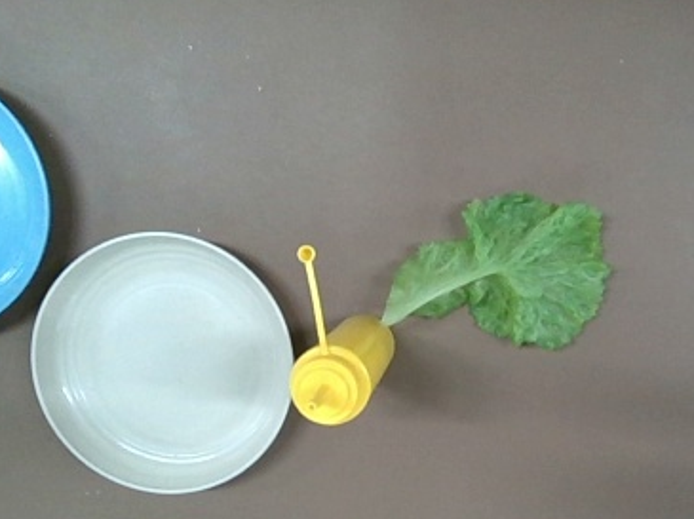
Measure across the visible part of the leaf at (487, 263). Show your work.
Real span ~ 14.2 cm
Opposite edges: (416, 252), (606, 282)
Span in pixels = sqrt((606 - 416)**2 + (282 - 252)**2) = 192 px
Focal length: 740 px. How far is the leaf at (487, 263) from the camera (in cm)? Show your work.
Distance from the camera = focal length * real span / span in pixels = 740 * 14.2 / 192 = 54.7 cm
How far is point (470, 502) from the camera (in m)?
0.583
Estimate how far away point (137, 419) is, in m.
0.570
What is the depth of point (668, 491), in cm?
57.9
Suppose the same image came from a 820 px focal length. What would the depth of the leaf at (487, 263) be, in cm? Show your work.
Distance from the camera = focal length * real span / span in pixels = 820 * 14.2 / 192 = 60.6 cm
